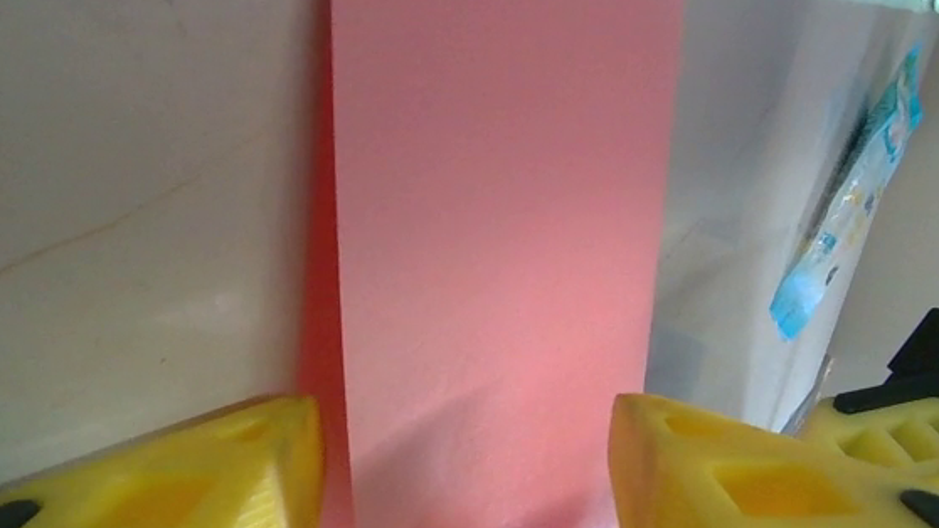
* **fingertip-to-packet @ (850,217) lateral offset (millimeters; use signs: + is right):** +219
* **the packet @ (850,217) camera distance (millimeters):** 369
